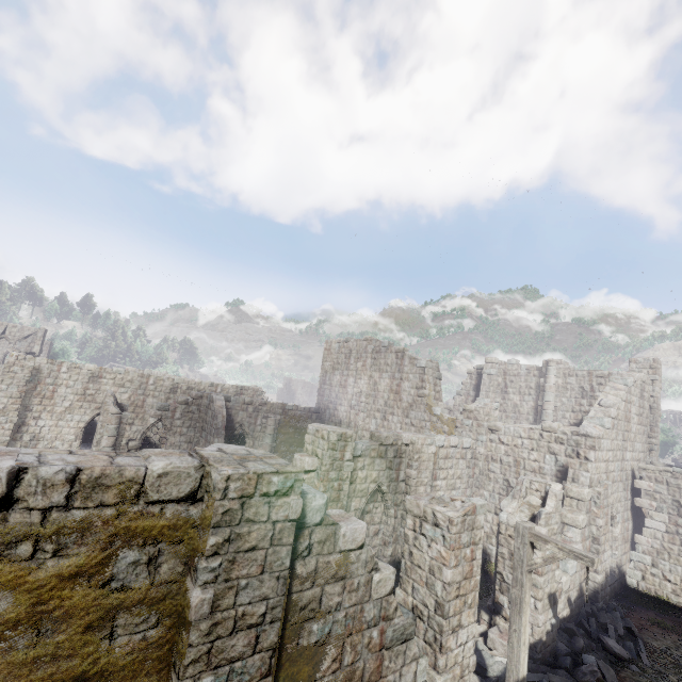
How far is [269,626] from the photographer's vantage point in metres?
4.63

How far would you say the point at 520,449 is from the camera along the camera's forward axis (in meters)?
16.2

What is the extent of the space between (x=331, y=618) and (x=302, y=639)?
1.92 feet

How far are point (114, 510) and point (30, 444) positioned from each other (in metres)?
23.3

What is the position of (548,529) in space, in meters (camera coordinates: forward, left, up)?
(10.19, -6.19, -5.62)

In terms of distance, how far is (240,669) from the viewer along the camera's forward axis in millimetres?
4375

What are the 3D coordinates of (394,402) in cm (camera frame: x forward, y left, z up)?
(2309, -364, -415)

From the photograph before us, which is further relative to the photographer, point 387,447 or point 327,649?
point 387,447

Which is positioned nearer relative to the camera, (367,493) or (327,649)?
(327,649)

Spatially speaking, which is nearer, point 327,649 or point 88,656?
point 88,656

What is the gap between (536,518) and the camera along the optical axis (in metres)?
10.3

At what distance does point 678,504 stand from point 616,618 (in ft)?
22.4

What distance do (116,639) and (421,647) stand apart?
634cm

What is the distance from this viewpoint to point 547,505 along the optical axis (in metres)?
10.6

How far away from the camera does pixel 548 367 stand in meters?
24.3

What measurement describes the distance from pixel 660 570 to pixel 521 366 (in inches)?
539

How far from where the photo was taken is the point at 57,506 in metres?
3.60

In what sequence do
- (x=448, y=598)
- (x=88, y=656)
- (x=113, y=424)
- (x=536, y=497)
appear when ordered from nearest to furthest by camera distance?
(x=88, y=656) < (x=448, y=598) < (x=536, y=497) < (x=113, y=424)

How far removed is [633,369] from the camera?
68.0 ft

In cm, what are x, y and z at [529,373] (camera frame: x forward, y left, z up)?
(2575, -1420, -245)

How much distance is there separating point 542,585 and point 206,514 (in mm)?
10488

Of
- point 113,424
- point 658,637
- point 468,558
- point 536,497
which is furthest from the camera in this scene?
point 113,424

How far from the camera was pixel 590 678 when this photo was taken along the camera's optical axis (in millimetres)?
9250
